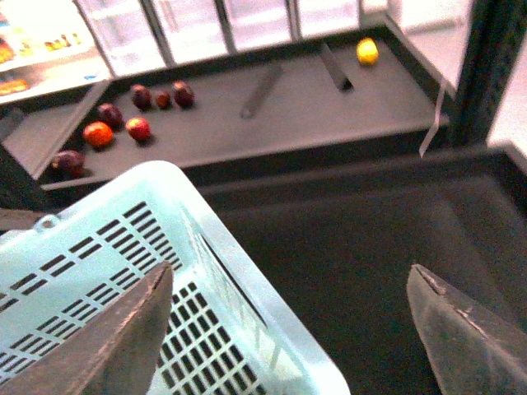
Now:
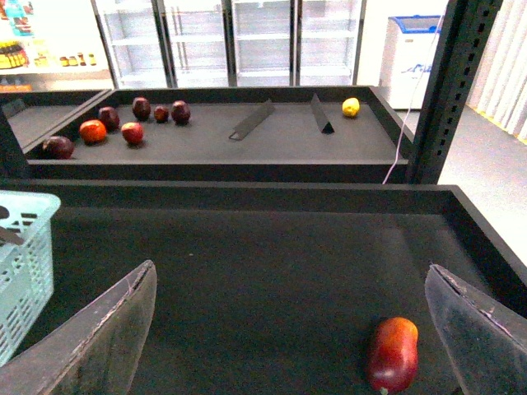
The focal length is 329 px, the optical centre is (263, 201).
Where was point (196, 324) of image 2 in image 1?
hidden
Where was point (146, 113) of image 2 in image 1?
[147, 102]
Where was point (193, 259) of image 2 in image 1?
hidden
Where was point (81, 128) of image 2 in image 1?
[86, 134]
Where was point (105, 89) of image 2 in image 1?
[99, 80]
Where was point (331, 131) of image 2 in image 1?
[350, 87]
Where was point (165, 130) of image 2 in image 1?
[170, 118]
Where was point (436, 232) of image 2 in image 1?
[491, 200]
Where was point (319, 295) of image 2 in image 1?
[374, 299]
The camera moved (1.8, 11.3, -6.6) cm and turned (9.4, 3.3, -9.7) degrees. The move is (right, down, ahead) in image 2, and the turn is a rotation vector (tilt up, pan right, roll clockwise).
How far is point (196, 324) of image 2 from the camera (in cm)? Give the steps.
Same point in image 1: hidden, so can't triangulate
Depth by eye ~ 54.9 cm
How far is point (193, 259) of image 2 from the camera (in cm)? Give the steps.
Same point in image 1: hidden, so can't triangulate
Depth by eye ~ 68.0 cm
